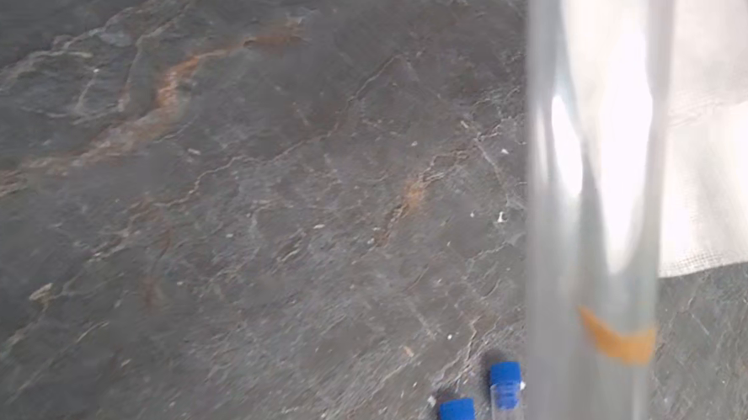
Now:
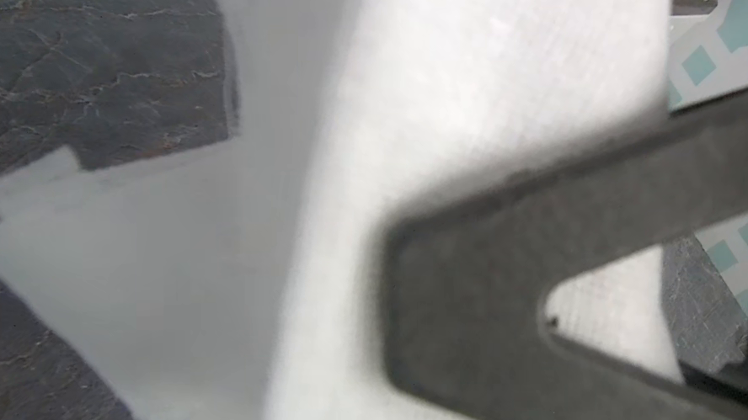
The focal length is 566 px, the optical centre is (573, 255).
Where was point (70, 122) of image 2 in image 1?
out of view
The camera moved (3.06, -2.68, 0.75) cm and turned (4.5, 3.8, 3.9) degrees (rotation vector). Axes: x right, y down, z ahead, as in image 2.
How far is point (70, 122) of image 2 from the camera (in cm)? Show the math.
Same point in image 1: out of view, so can't triangulate
Depth ~ 25.7 cm
